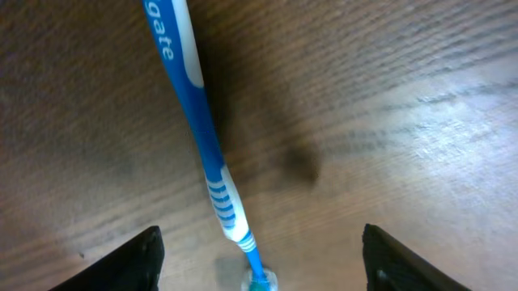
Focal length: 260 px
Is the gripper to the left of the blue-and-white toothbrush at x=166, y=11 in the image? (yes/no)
no
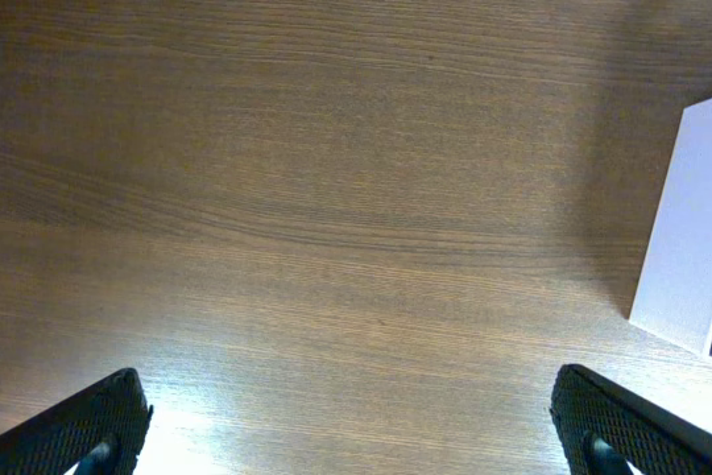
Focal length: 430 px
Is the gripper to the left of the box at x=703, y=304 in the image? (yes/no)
yes
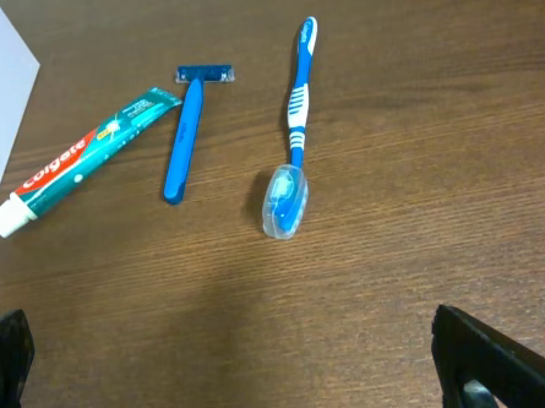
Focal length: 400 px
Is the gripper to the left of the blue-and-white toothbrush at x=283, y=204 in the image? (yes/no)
yes
